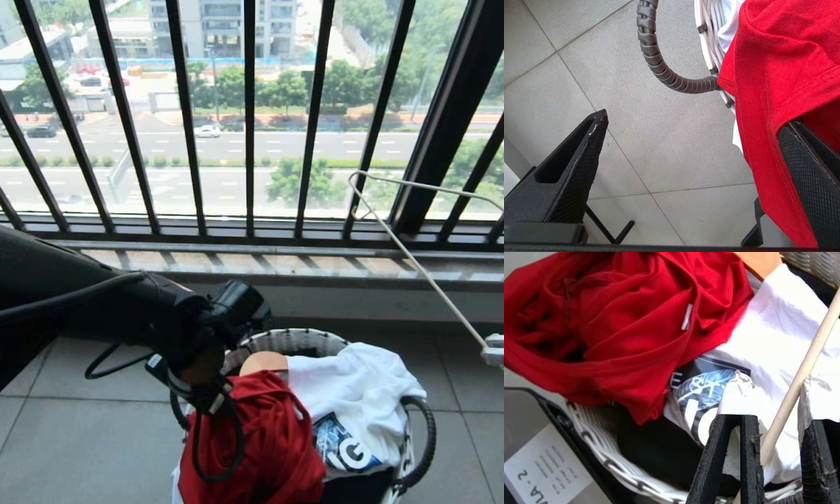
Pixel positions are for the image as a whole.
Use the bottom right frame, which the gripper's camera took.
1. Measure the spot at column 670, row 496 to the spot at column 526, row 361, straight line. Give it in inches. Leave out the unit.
6.9
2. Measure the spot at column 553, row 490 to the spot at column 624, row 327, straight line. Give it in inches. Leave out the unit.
11.6
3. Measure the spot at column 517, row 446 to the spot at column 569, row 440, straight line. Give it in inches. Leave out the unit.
2.9
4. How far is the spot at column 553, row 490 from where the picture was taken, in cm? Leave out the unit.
54.2
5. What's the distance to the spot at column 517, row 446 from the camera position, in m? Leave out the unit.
0.575
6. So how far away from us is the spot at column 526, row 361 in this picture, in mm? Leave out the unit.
379
